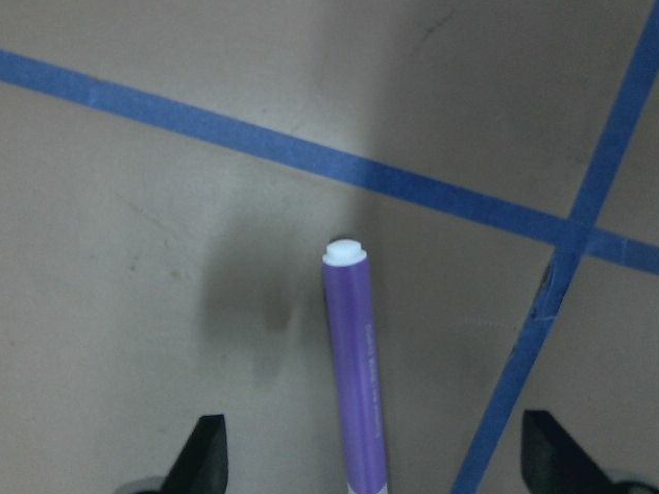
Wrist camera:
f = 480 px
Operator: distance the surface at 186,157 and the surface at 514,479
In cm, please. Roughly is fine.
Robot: Straight line: 18 cm.
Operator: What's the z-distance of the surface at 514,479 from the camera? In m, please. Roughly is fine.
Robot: Looks like 0.20 m.
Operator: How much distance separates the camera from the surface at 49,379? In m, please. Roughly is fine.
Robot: Maybe 0.19 m.
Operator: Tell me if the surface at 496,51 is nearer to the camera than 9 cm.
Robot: no
